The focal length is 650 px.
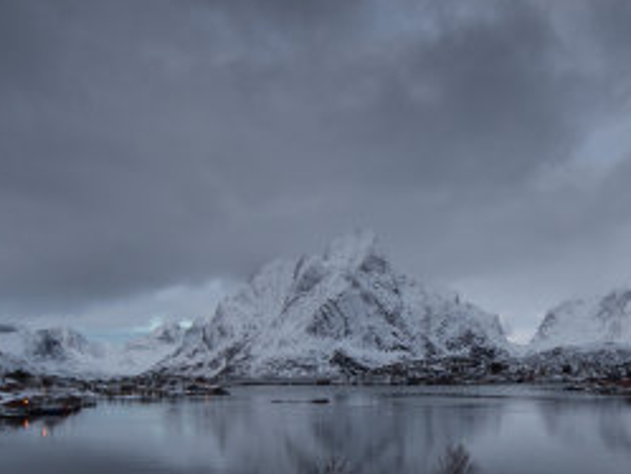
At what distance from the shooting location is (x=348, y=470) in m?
48.3

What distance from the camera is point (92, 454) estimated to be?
211ft

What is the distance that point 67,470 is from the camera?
2112 inches

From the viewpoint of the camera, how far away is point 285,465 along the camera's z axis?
175 feet

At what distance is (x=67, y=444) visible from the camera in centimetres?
7550

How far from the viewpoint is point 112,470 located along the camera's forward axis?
52068 millimetres
